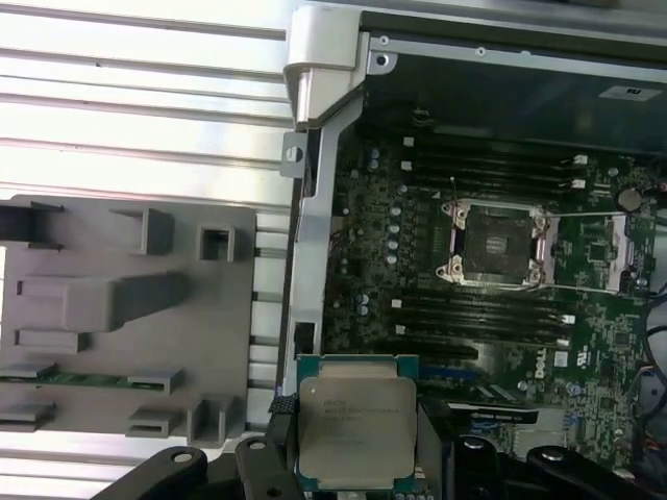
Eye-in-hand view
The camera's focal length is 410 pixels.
1. nearer the camera? the computer case located at <314, 261> or the cpu located at <354, 422>
A. the computer case B. the cpu
B. the cpu
2. Along the viewing direction, how far away is the motherboard located at <417, 345>?
A. 22.5 cm B. 36.0 cm
B. 36.0 cm
3. How far is the grey tray located at <126, 314> from the cpu located at <354, 422>?
A. 17.4 cm B. 36.2 cm
A. 17.4 cm
4. Could you check which is nearer to the camera, the grey tray located at <126, 314> or point <19, 291>?
A. the grey tray located at <126, 314> B. point <19, 291>
A. the grey tray located at <126, 314>
5. Which is closest to the camera between point <229, 338> and point <383, 363>?
A. point <229, 338> B. point <383, 363>
B. point <383, 363>
